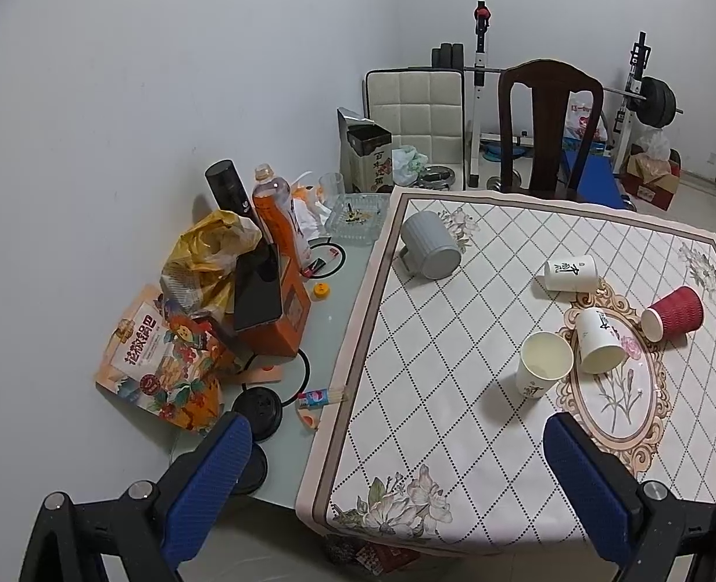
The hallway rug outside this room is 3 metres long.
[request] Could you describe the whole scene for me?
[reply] A table with a patterned, flower-decorated cloth holds several cups, some lying on their sides. To its left is a cluttered glassy surface with bags, bottles and a box against a plain wall. Behind the table are a dark wooden chair, a white padded seat and a barbell on a rack.
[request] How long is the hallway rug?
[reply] The hallway rug is 3 metres long.
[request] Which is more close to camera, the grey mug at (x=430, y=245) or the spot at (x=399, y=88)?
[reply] the grey mug at (x=430, y=245)
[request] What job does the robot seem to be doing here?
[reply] It seems to be getting ready to pick up or tidy the cups on the table.
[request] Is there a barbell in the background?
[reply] Yes, there is.
